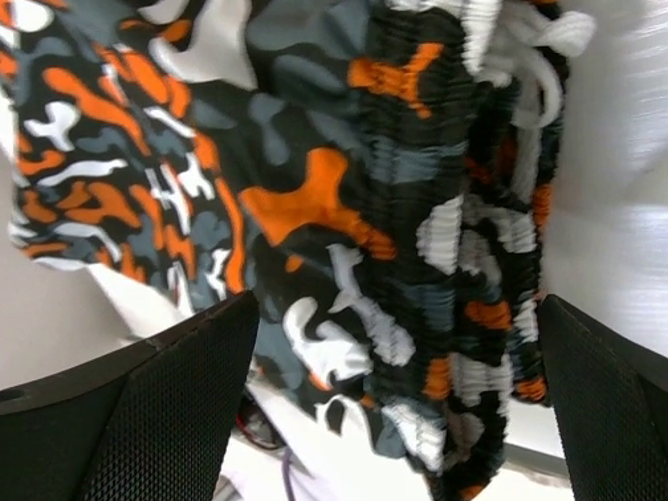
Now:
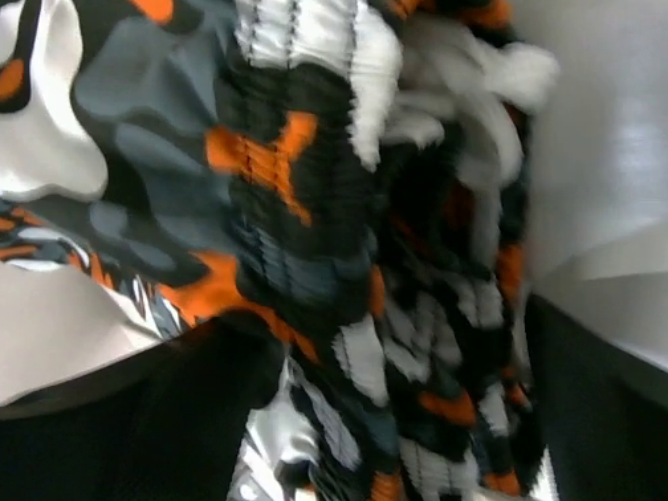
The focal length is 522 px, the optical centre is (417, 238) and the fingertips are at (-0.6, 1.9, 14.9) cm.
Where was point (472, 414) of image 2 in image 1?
[509, 325]
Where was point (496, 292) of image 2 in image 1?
[531, 223]
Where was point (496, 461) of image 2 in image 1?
[527, 370]
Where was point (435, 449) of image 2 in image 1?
[476, 358]
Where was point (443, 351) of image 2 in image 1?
[486, 273]
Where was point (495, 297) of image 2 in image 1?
[529, 227]
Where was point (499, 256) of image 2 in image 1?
[534, 192]
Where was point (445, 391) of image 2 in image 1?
[491, 296]
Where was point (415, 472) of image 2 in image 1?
[457, 383]
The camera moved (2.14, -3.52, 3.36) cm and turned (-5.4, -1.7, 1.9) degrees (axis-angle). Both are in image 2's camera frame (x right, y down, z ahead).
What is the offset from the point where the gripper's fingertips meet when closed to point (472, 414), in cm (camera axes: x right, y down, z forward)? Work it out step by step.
In image 1: (509, 325)
Lens distortion: small
Corrected for the turn = (509, 325) rotated by (5.4, 1.7, -1.9) degrees = (526, 272)
Shift in y = 272 − 414 = -142 px
Pixels from centre = 272 − 238 = 34 px
Depth = (focal length × move down − pixels from centre × move ahead) / shift = (522 × (-3.52) − 34 × 3.36) / (-142) = (-1837.44 − 114.24) / (-142) = -1951.68 / (-142) = 13.7 cm
Right of the camera = (x − centre x) × depth / focal length = (472 − 417) × 13.7 / 522 = 1.4 cm
Down from the camera = (y − centre y) × depth / focal length = (414 − 238) × 13.7 / 522 = 4.6 cm
Offset = (right, down, depth) − fingertips = (1.4, 4.6, 13.7) − (-0.6, 1.9, 14.9) = (2.0, 2.7, -1.2) cm
Would closing now pinch that exact spot? maybe
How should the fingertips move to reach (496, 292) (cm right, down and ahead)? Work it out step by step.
In image 1: (531, 223)
Lens distortion: small
Corrected for the turn = (531, 223) rotated by (5.4, 1.7, -1.9) degrees = (547, 169)
Shift in y = 169 − 292 = -123 px
Pixels from centre = 169 − 238 = -69 px
Depth = (focal length × move down − pixels from centre × move ahead) / shift = (522 × (-3.52) − (-69) × 3.36) / (-123) = (-1837.44 − (-231.84)) / (-123) = -1605.6 / (-123) = 13.1 cm
Right of the camera = (x − centre x) × depth / focal length = (496 − 417) × 13.1 / 522 = 2.0 cm
Down from the camera = (y − centre y) × depth / focal length = (292 − 238) × 13.1 / 522 = 1.4 cm
Offset = (right, down, depth) − fingertips = (2.0, 1.4, 13.1) − (-0.6, 1.9, 14.9) = (2.6, -0.5, -1.8) cm
Would closing now pinch that exact spot? maybe
